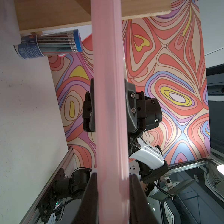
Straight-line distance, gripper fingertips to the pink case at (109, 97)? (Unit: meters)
0.063 meters

